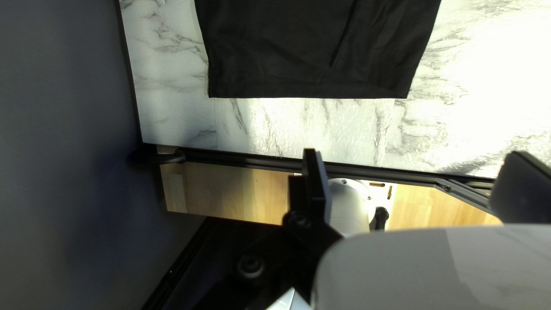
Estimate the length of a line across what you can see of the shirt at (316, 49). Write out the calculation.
Real span ≈ 34.1 cm
Edge pixels: (205, 49), (424, 49)
Span in pixels = 424 − 205 = 219 px
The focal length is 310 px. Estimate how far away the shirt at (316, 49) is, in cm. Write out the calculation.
Depth = focal length × real span / span in pixels = 310 × 34.1 / 219 = 48.3 cm
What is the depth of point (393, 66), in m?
0.476
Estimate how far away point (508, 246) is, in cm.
7.2
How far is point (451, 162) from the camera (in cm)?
52.3
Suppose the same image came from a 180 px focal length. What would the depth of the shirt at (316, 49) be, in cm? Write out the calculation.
Depth = focal length × real span / span in pixels = 180 × 34.1 / 219 = 28.0 cm
